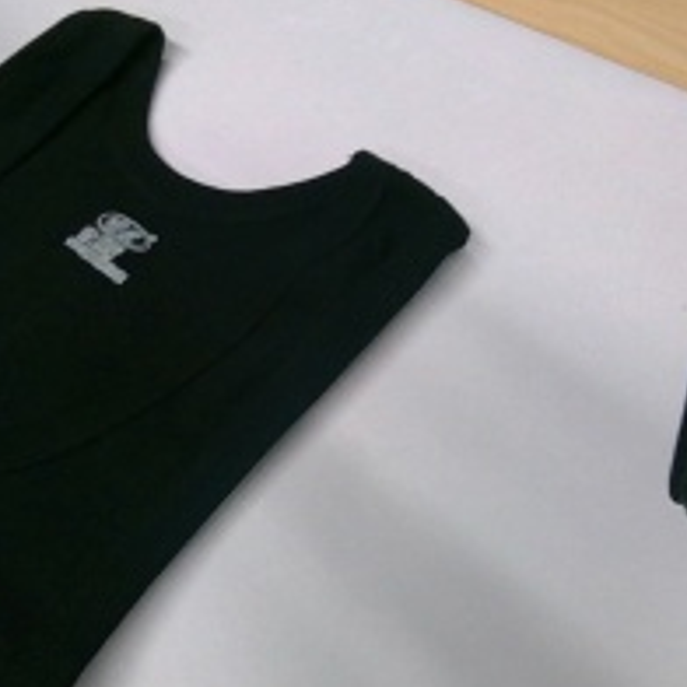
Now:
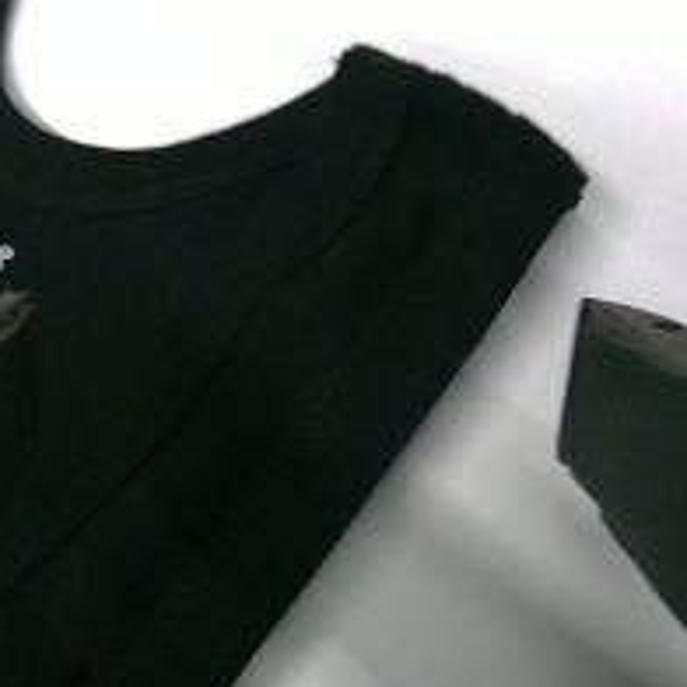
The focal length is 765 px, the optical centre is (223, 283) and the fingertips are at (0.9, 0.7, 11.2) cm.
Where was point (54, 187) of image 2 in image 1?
[182, 205]
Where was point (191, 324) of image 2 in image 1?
[259, 284]
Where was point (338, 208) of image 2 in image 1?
[343, 234]
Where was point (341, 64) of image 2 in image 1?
[352, 159]
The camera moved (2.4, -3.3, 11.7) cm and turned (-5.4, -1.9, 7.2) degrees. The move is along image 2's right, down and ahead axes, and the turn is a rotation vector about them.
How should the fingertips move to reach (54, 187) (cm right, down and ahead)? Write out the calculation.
Same point in image 1: (182, 205)
Lens distortion: small
Corrected for the turn = (182, 205) rotated by (5.4, 1.9, -7.2) degrees = (193, 136)
Shift in x = 193 − 54 = 139 px
Pixels from centre = 193 − 223 = -30 px
Depth = (focal length × move right − pixels from centre × move ahead) ÷ shift = (765 × 2.4 − (-30) × 11.7) ÷ 139 = (1836 − (-351)) ÷ 139 = 2187 ÷ 139 = 15.7 cm
Right of the camera = (x − centre x) × depth ÷ focal length = (54 − 223) × 15.7 ÷ 765 = -3.5 cm
Down from the camera = (y − centre y) × depth ÷ focal length = (187 − 283) × 15.7 ÷ 765 = -2.0 cm
From the fingertips = (right, down, depth) − fingertips = (-3.5, -2.0, 15.7) − (0.9, 0.7, 11.2) = (-4.4, -2.7, 4.5) cm
If I closed now, would that point be between the fingertips? no
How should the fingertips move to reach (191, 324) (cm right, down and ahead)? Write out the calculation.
Same point in image 1: (259, 284)
Lens distortion: small
Corrected for the turn = (259, 284) rotated by (5.4, 1.9, -7.2) degrees = (280, 206)
Shift in y = 206 − 324 = -118 px
Pixels from centre = 206 − 283 = -77 px
Depth = (focal length × move down − pixels from centre × move ahead) ÷ shift = (765 × (-3.3) − (-77) × 11.7) ÷ (-118) = (-2524.5 − (-900.9)) ÷ (-118) = -1623.6 ÷ (-118) = 13.8 cm
Right of the camera = (x − centre x) × depth ÷ focal length = (191 − 223) × 13.8 ÷ 765 = -0.6 cm
Down from the camera = (y − centre y) × depth ÷ focal length = (324 − 283) × 13.8 ÷ 765 = 0.7 cm
From the fingertips = (right, down, depth) − fingertips = (-0.6, 0.7, 13.8) − (0.9, 0.7, 11.2) = (-1.5, 0.0, 2.6) cm
If I closed now, would that point be between the fingertips? no
